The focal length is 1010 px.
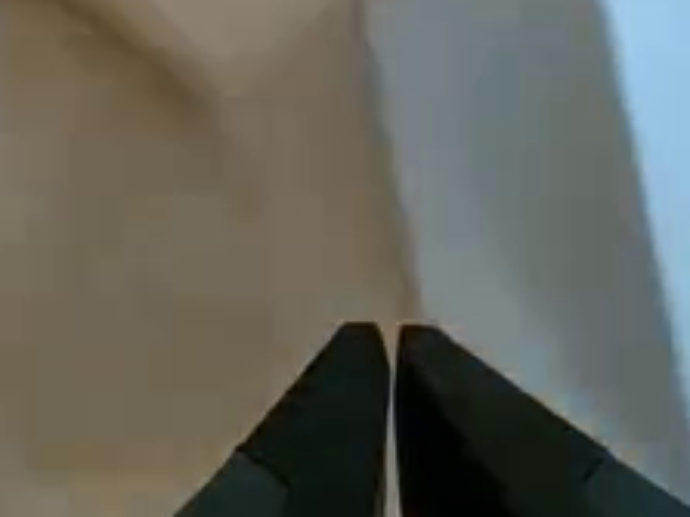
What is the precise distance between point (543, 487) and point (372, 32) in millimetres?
93

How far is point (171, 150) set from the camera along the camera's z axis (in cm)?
14.0

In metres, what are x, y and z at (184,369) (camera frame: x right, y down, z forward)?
(-0.023, 0.015, 0.140)

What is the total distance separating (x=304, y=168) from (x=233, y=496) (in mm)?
83

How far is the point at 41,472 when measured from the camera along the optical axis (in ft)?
0.442

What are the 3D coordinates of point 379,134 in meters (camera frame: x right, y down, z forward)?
(0.005, -0.019, 0.150)

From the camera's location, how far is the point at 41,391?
13.5cm

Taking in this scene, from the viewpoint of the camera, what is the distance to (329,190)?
0.483 ft

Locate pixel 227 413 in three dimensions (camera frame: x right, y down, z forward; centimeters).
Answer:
(-1.7, 2.2, 14.2)

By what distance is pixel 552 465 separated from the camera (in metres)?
0.074

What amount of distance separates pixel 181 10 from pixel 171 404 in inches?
2.18

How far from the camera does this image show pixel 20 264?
134 mm

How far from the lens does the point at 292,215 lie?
0.145 meters

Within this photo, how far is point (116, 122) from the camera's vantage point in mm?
138

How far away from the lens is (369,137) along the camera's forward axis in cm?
14.9
